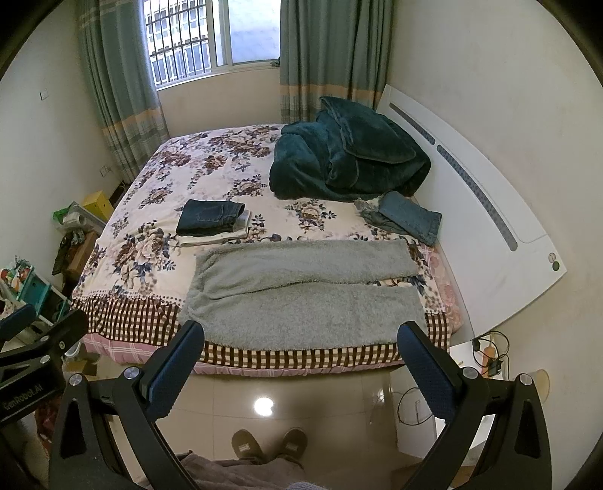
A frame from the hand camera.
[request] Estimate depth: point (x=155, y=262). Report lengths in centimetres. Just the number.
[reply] 87.2
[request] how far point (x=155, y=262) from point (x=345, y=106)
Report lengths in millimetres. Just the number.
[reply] 1320
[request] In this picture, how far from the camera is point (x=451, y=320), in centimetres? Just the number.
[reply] 75.0
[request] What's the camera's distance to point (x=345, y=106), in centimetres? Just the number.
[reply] 115.1
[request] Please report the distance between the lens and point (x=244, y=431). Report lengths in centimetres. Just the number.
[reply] 84.8
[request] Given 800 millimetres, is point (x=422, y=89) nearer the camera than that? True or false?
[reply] false
